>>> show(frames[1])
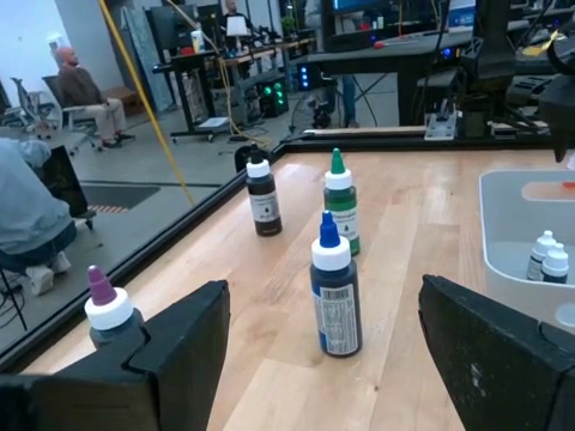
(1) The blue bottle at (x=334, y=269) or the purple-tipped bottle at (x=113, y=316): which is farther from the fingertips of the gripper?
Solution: purple-tipped bottle
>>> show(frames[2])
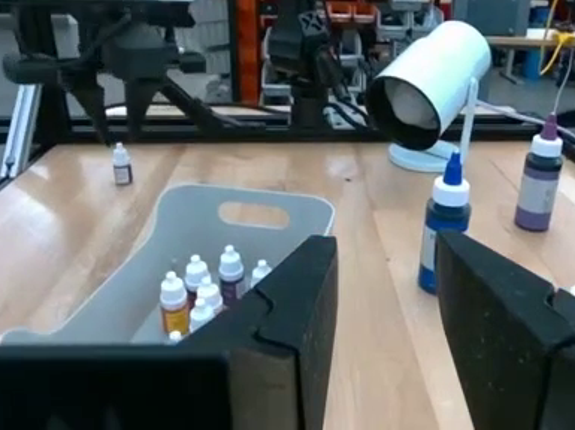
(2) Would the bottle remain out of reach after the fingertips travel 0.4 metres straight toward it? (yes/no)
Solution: no
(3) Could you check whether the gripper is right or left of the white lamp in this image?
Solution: left
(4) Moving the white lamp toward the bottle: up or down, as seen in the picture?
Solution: down
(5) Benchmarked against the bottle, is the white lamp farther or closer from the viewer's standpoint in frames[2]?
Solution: farther
